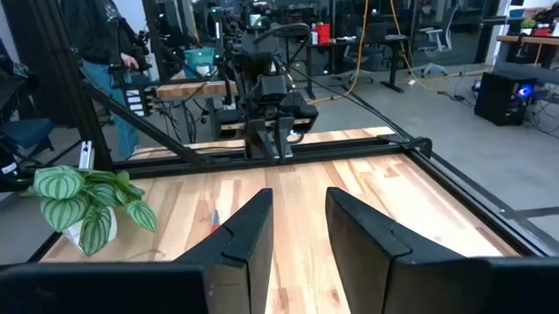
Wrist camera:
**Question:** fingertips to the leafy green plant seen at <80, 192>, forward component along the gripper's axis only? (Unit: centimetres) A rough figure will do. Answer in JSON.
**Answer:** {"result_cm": 27}

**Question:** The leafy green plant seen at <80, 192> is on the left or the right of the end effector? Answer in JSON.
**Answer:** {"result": "left"}

